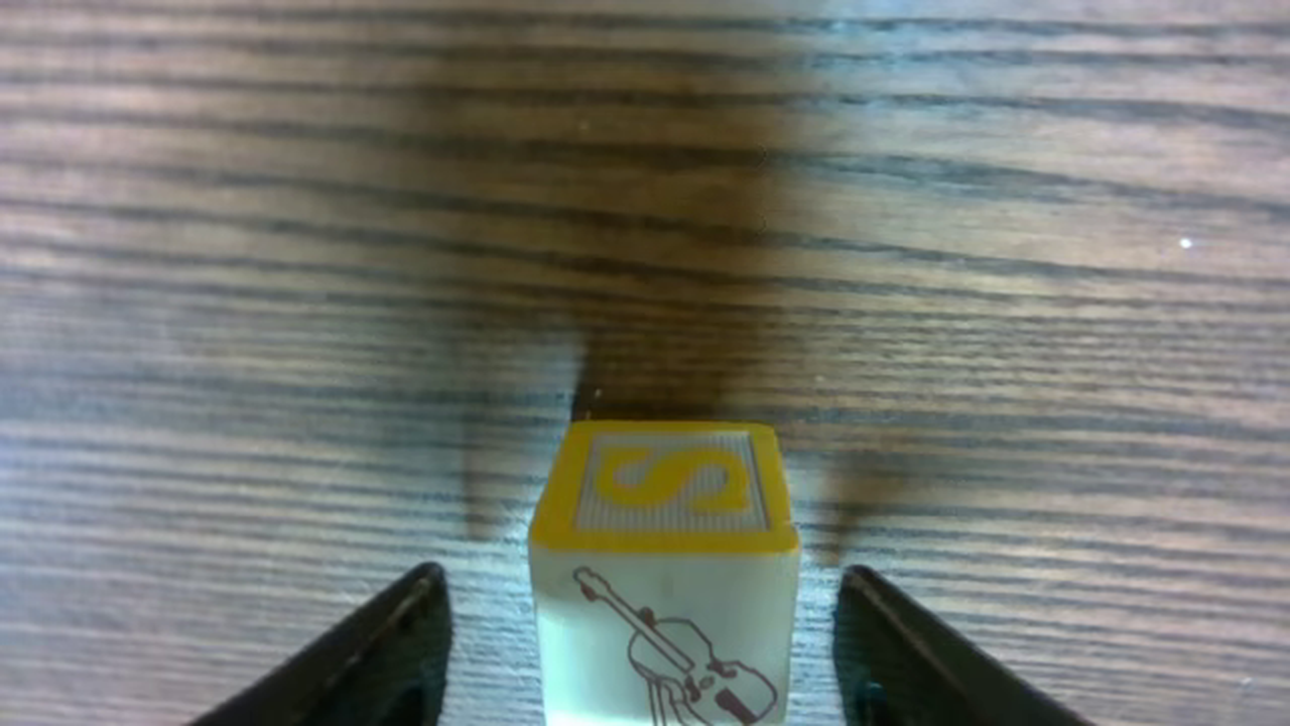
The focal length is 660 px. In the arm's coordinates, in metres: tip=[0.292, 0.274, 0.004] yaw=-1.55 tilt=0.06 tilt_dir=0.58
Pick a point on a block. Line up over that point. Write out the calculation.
Block: pixel (666, 553)
Where the gripper would land: (637, 600)
Offset right in the image ≈ 0.003 m
Offset up in the image ≈ 0.022 m
Image right, in the arm's axes = (cos(yaw), sin(yaw)) = (cos(-1.55), sin(-1.55)) = (0.021, -1.000)
Image up, in the arm's axes = (-sin(yaw), cos(yaw)) = (1.000, 0.021)
Move = offset right · image right + offset up · image up = 0.003 · (0.021, -1.000) + 0.022 · (1.000, 0.021) = (0.022, -0.003) m
Goal = tip + move = (0.292, 0.274) + (0.022, -0.003) = (0.314, 0.271) m
Distance to move = √(0.022² + (-0.003)²) = 0.022 m
Already lined up (within 0.02 m)? 0.022 ≥ 0.02, so no
